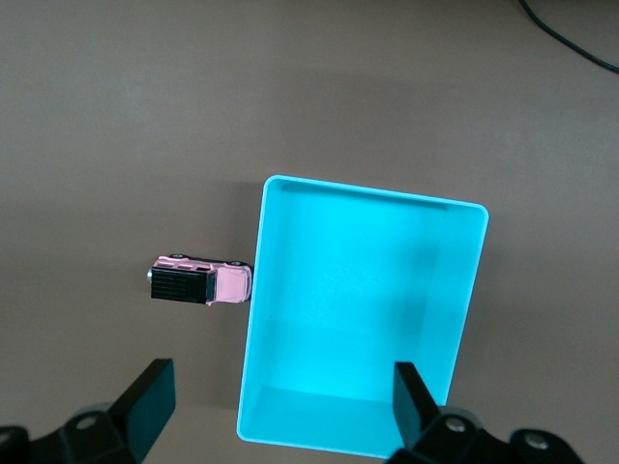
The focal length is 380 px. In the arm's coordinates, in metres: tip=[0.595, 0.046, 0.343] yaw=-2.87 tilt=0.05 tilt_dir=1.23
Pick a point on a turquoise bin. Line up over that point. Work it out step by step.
Turquoise bin: pixel (366, 271)
Where the gripper would land: (307, 240)
Error right in the picture ≈ 0.077 m
Error up in the picture ≈ -0.042 m
Picture right, in the arm's axes = (cos(yaw), sin(yaw)) = (cos(-2.87), sin(-2.87)) = (-0.963, -0.268)
Picture up, in the arm's axes = (-sin(yaw), cos(yaw)) = (0.268, -0.963)
Move = error right × picture right + error up × picture up = 0.077 × (-0.963, -0.268) + (-0.042) × (0.268, -0.963) = (-0.085, 0.020) m
Goal = tip + move = (0.595, 0.046) + (-0.085, 0.020) = (0.510, 0.066) m
Distance to move = √((-0.085)² + 0.020²) = 0.087 m
Already lined up (within 0.02 m)? 0.087 ≥ 0.02, so no
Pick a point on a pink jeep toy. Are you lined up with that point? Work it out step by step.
Pink jeep toy: pixel (179, 277)
Where the gripper would land: (307, 240)
Error right in the picture ≈ -0.155 m
Error up in the picture ≈ -0.037 m
Picture right, in the arm's axes = (cos(yaw), sin(yaw)) = (cos(-2.87), sin(-2.87)) = (-0.963, -0.268)
Picture up, in the arm's axes = (-sin(yaw), cos(yaw)) = (0.268, -0.963)
Move = error right × picture right + error up × picture up = -0.155 × (-0.963, -0.268) + (-0.037) × (0.268, -0.963) = (0.139, 0.077) m
Goal = tip + move = (0.595, 0.046) + (0.139, 0.077) = (0.734, 0.123) m
Distance to move = √(0.139² + 0.077²) = 0.159 m
Lined up (within 0.02 m)? 0.159 ≥ 0.02, so no
